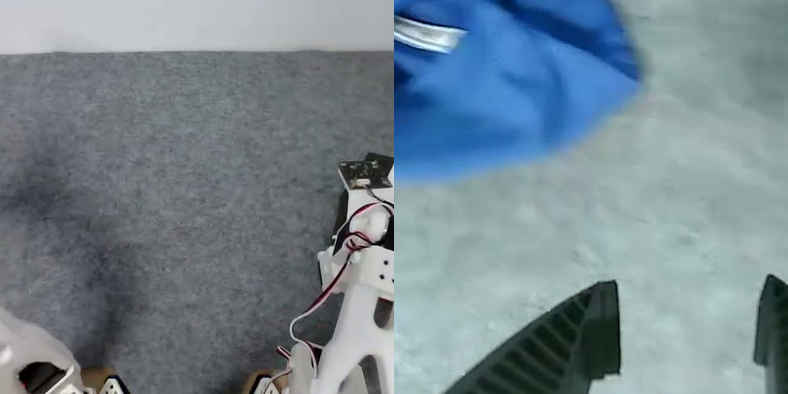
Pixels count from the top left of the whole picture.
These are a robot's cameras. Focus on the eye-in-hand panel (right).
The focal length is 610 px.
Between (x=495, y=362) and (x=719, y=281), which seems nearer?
(x=495, y=362)

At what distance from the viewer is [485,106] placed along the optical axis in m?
0.198

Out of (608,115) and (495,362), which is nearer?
(495,362)

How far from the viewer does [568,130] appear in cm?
19.7

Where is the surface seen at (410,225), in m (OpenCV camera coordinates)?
(-0.062, 0.010, 0.218)

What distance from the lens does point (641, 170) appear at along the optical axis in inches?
7.75

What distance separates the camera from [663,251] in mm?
203

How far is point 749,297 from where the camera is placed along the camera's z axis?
0.203 metres

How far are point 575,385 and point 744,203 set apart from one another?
0.105 m

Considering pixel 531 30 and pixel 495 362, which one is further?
pixel 531 30

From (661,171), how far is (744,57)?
4.4 centimetres

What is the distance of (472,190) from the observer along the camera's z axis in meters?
0.210

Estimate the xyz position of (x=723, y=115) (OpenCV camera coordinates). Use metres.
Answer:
(0.042, -0.026, 0.188)

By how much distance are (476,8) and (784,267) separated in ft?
0.424

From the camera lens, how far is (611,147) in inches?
7.75

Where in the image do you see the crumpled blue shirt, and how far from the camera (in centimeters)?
(432,47), 20.0 centimeters

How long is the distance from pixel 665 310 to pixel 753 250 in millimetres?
37

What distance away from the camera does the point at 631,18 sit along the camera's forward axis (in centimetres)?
18.7
